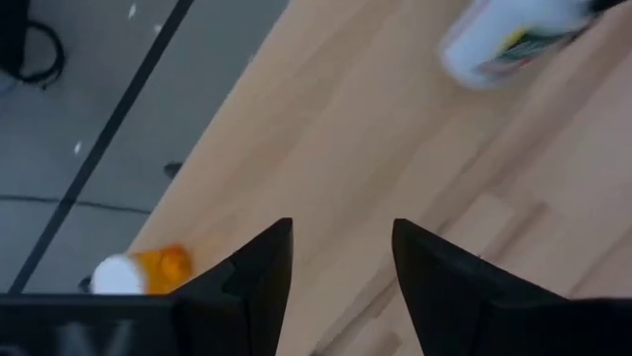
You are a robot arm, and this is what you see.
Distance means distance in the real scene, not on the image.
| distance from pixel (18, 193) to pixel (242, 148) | 2107 millimetres. |
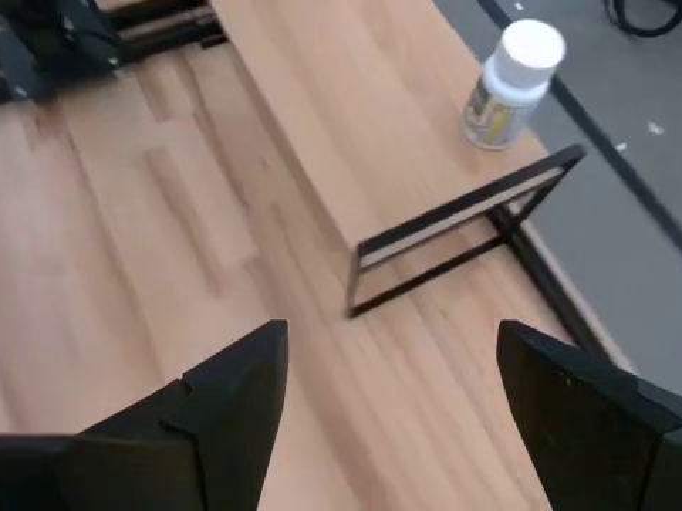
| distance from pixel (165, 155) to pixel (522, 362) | 527 millimetres. |
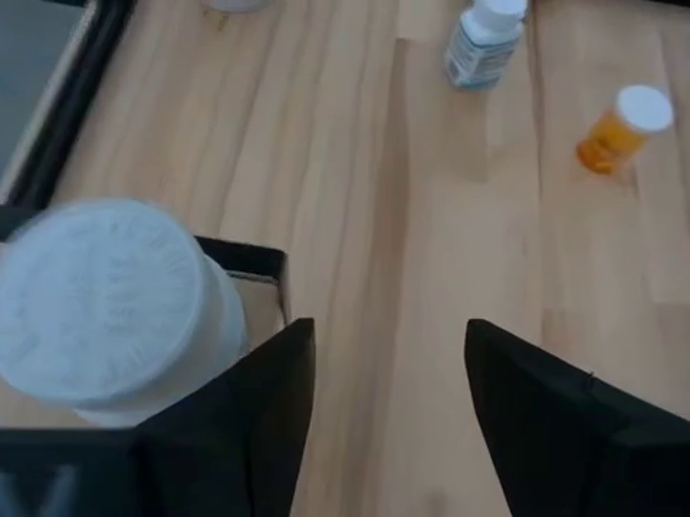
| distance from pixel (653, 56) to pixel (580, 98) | 113 millimetres. |
